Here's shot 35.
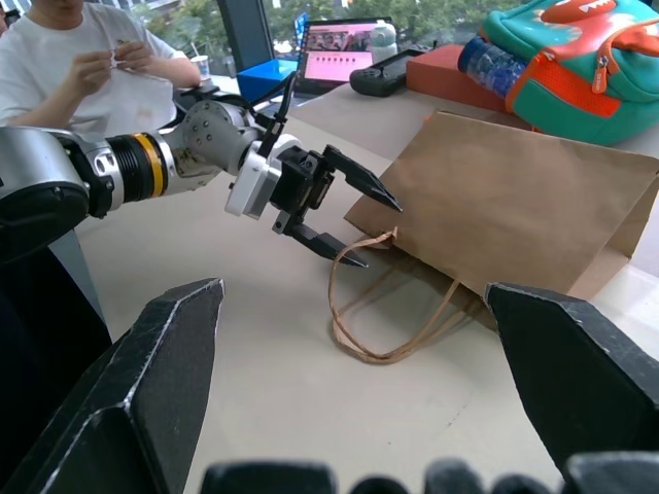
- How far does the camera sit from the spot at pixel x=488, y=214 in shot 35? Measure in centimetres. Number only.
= 31.4
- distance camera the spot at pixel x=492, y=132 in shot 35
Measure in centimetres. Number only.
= 35.3
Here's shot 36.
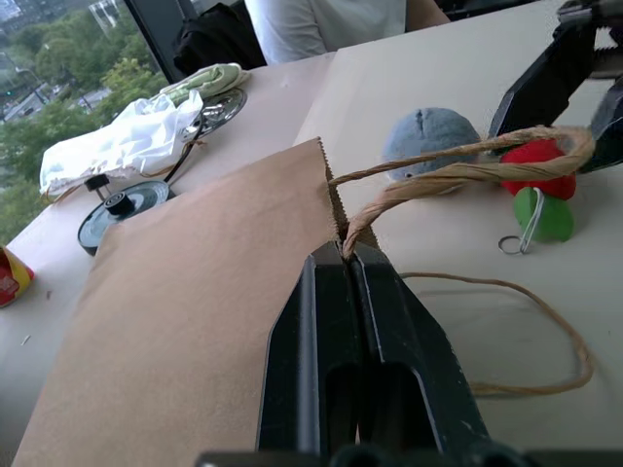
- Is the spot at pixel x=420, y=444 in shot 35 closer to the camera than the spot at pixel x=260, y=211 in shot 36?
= no
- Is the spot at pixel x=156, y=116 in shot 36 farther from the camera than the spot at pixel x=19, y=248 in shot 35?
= yes
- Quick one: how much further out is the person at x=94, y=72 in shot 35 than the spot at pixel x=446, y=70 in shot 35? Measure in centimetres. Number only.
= 26.0
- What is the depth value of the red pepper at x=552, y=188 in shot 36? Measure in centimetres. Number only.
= 24.7
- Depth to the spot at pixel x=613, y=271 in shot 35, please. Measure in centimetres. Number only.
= 32.0
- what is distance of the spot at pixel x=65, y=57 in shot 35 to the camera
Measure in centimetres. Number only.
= 103.0
